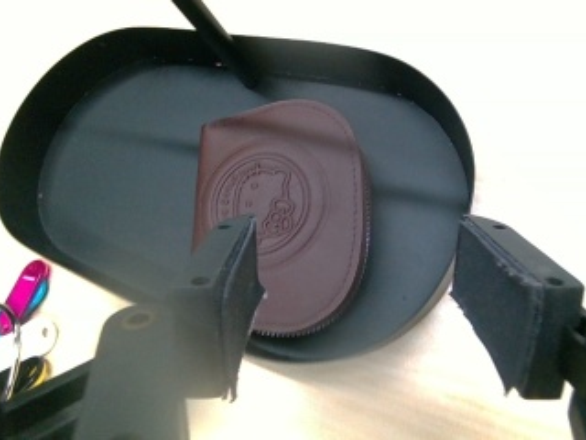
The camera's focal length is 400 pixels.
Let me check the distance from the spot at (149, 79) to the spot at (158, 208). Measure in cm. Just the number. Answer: 10.2
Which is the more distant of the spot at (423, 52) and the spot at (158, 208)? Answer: spot at (158, 208)
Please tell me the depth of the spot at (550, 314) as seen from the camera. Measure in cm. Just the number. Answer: 6.7
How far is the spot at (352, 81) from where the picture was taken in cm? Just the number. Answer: 21.8
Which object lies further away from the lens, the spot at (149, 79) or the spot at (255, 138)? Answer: spot at (149, 79)
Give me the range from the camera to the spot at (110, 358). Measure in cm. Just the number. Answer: 6.1
